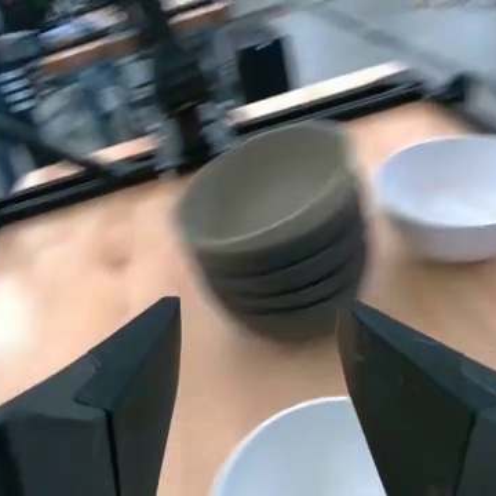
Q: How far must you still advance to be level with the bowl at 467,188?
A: 35.2 centimetres
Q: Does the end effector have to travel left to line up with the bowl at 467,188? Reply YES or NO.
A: NO
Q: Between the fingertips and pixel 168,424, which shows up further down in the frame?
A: pixel 168,424
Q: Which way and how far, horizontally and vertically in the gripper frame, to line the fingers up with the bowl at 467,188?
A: right: 24.1 centimetres, then down: 4.8 centimetres
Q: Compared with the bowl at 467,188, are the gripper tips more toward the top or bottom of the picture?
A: bottom
